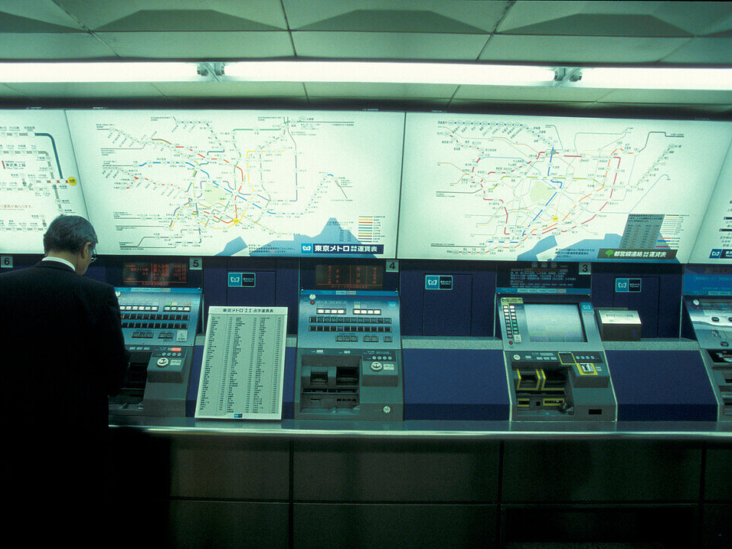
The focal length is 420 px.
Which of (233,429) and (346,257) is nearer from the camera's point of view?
(233,429)

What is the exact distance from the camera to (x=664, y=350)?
279cm

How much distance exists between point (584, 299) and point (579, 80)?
4.70 feet

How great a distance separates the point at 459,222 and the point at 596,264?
1.05 meters

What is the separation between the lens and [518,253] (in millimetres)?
2880

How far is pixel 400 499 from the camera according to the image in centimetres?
230

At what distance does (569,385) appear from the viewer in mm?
2638

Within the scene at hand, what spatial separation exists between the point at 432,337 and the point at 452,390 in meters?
0.45

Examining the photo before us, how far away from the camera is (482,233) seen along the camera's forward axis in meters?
2.84

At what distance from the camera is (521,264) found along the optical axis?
9.70ft

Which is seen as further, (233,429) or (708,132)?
(708,132)

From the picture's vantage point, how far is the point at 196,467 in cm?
226

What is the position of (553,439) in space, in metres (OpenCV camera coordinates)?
(1.02, 0.89, 2.30)

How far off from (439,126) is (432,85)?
28 centimetres

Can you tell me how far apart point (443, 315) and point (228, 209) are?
163 centimetres

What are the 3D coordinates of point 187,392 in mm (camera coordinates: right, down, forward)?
(-1084, 712, 2480)

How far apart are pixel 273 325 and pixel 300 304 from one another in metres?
0.24

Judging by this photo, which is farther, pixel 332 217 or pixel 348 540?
pixel 332 217

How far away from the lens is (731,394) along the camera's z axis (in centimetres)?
277

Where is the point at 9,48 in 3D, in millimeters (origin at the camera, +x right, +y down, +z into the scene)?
(-1816, -1150, 2054)

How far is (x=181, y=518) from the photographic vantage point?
226cm
